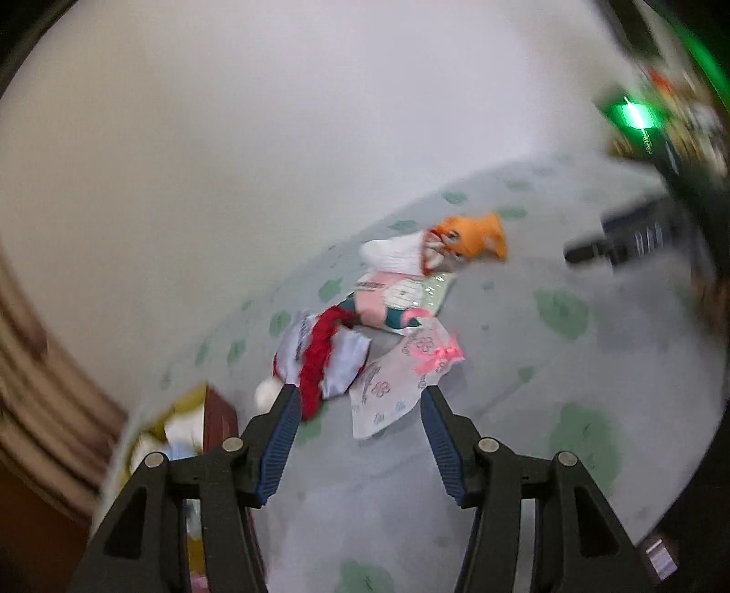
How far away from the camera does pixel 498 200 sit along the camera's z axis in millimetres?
408

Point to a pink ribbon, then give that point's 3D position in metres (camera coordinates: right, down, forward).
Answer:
(444, 353), at (0.057, 0.027, 0.182)

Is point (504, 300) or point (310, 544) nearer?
point (310, 544)

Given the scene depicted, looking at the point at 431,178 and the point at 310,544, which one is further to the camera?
the point at 431,178

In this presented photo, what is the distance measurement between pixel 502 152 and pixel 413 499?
69.1cm

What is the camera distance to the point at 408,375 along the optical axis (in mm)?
210

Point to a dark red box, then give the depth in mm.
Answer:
[219,420], 250 mm

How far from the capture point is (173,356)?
58.4cm

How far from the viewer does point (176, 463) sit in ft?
0.21

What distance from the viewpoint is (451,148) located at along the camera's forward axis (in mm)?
501

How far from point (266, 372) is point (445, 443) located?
0.972 ft

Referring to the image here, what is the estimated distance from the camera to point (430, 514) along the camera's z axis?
0.13 m

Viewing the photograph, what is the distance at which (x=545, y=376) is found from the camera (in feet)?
0.53

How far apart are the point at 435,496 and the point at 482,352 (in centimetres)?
11.7

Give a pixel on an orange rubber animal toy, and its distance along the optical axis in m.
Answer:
(475, 237), 0.286 m

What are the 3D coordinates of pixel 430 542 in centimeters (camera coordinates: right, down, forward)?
(4.0, 12.8, 11.5)

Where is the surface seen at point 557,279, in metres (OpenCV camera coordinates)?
(0.188, -0.033, 0.218)

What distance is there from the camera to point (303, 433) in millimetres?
228

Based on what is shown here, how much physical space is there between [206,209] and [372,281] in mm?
375

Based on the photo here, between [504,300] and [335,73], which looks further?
[335,73]
